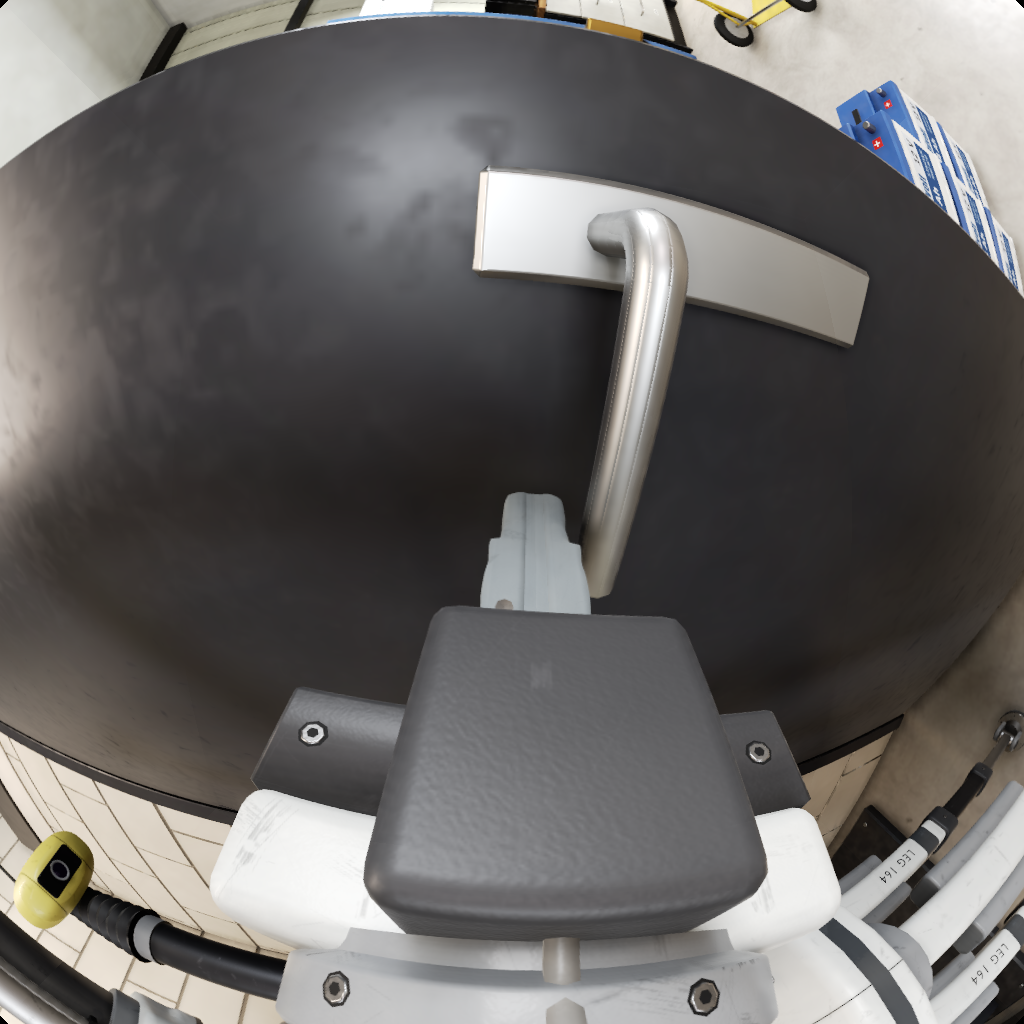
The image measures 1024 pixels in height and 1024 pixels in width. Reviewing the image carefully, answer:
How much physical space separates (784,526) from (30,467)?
503mm

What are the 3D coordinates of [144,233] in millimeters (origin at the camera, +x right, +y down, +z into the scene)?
(-158, -120, 110)

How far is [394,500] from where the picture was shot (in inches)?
8.02

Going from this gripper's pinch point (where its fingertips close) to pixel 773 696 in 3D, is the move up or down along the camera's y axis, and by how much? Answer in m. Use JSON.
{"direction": "down", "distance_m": 0.211}

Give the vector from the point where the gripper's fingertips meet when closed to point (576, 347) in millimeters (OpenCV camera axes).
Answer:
(19, -69, 1)

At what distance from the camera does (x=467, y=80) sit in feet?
0.332

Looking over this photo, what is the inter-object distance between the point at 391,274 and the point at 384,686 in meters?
0.272

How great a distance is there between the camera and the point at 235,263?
130 millimetres

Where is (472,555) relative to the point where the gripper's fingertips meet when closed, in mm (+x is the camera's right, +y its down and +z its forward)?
(-29, 23, 60)

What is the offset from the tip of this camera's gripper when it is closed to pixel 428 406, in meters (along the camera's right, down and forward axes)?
(-0.044, -0.045, 0.010)

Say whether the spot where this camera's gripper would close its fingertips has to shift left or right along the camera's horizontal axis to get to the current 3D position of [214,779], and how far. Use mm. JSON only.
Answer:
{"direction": "left", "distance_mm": 435}

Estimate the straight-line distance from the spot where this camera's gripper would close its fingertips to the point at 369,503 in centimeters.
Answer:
8.5

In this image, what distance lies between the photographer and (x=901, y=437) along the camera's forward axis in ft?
0.696

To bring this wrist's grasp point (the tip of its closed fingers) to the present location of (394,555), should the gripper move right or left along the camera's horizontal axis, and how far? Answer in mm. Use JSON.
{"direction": "left", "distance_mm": 70}

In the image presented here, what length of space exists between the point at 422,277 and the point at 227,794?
0.749 metres

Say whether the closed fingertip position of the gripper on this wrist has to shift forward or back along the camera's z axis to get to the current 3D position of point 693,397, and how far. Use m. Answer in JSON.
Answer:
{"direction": "forward", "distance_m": 0.019}

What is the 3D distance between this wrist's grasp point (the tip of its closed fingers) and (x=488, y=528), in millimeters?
55

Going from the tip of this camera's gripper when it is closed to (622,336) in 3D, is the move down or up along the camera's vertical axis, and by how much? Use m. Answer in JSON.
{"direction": "up", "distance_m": 0.050}

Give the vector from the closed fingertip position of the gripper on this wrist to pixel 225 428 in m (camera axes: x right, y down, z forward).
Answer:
(-0.143, -0.040, 0.002)

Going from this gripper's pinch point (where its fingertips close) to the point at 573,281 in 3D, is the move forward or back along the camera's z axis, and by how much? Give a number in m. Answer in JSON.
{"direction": "back", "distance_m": 0.019}
